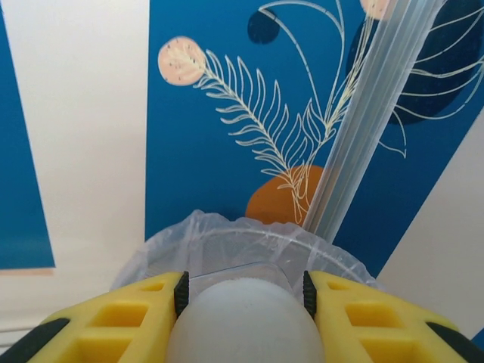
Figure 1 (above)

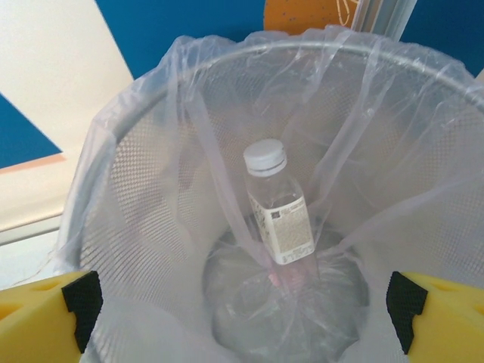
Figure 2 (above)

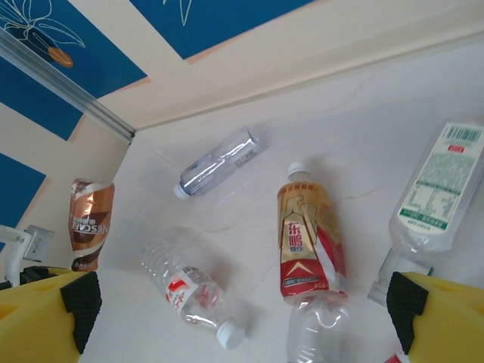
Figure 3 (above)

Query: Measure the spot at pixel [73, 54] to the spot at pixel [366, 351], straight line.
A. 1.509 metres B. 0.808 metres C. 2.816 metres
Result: B
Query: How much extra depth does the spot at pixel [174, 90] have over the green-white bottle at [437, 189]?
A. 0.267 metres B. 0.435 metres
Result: B
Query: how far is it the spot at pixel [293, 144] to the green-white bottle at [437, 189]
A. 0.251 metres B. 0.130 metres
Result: A
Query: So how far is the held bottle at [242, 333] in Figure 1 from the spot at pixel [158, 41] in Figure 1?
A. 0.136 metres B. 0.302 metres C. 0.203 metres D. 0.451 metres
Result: B
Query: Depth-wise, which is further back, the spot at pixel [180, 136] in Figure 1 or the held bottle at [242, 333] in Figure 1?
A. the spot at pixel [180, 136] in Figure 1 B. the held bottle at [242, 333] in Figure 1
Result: A
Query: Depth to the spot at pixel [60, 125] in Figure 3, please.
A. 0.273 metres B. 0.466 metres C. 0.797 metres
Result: C
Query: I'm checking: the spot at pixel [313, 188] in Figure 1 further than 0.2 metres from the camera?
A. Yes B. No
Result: A
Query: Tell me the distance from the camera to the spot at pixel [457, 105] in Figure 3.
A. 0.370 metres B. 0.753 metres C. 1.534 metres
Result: A
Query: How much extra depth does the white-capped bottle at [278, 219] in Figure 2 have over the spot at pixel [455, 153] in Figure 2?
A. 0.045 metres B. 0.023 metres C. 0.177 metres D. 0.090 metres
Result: D
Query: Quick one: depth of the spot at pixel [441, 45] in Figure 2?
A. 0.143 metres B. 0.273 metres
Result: B
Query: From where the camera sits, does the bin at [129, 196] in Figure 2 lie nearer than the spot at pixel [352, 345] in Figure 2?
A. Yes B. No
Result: A
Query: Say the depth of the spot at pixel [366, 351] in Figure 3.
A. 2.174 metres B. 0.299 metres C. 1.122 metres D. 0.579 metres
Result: B
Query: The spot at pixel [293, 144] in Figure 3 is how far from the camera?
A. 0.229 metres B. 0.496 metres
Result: B
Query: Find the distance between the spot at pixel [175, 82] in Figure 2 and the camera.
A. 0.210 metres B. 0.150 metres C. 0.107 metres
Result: A
